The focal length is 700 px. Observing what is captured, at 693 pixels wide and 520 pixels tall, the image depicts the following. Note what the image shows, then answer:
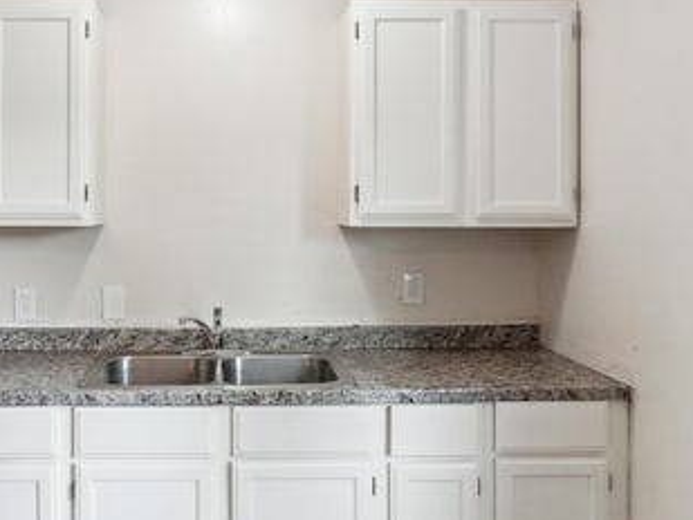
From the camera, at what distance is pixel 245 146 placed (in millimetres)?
2615

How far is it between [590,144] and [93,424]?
1.82 metres

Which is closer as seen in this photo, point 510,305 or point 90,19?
point 90,19

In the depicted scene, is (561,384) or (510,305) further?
(510,305)

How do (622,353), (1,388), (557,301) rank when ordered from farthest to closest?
(557,301), (622,353), (1,388)

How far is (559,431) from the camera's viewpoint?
2.24 meters

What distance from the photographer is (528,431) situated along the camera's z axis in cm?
222

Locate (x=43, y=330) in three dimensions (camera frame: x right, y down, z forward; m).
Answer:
(-1.14, 0.27, 2.50)

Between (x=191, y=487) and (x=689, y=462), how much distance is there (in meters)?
1.33

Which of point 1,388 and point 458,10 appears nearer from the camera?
point 1,388

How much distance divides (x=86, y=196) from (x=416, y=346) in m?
1.35

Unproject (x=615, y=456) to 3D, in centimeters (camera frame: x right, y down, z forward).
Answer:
(77, 57, 228)

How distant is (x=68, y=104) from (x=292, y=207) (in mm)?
921

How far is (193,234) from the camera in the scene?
260cm

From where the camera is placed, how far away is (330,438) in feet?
6.94

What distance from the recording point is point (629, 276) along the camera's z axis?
7.38ft

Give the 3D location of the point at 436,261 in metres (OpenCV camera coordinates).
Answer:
(0.33, 0.00, 2.78)

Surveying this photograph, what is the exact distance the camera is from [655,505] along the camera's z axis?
2.18 m

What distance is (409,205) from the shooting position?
2.41 metres

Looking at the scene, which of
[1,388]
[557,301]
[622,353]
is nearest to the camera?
[1,388]

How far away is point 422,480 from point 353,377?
1.16 feet

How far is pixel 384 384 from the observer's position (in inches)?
86.0

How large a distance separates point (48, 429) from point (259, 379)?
0.84 metres
